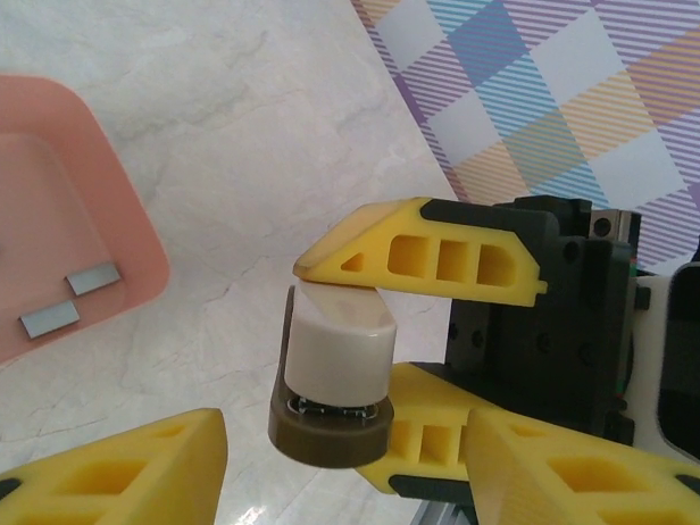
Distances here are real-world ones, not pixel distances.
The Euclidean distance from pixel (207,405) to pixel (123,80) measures 235 mm.
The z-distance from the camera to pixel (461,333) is 175 mm.
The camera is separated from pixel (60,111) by 240 mm.
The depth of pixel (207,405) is 273 mm.
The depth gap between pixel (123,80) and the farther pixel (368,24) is 415 mm.
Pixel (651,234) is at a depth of 625 mm.
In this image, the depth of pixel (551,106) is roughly 635 mm.
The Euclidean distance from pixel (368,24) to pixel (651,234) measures 537 mm.
